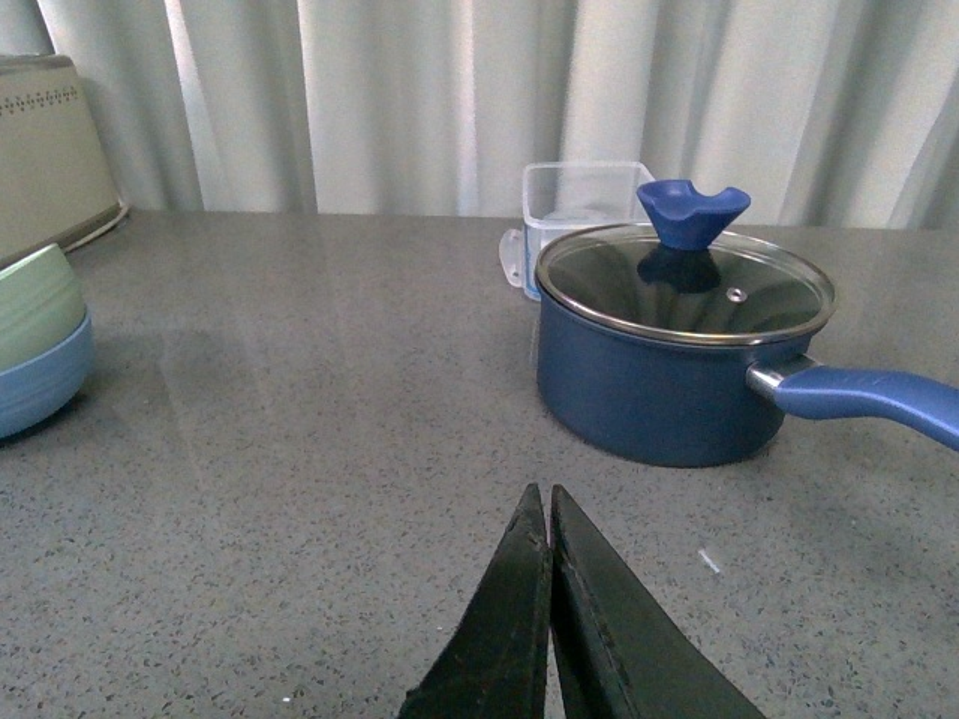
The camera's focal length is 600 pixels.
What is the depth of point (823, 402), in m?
0.268
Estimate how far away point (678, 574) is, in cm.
28.0
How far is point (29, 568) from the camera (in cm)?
28.3
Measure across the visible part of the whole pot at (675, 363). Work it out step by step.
Actual size ~ 14.7 cm
Opposite edges: (743, 194), (750, 455)
Size in the image = sqrt((750 - 743)**2 + (455 - 194)**2) = 261 px
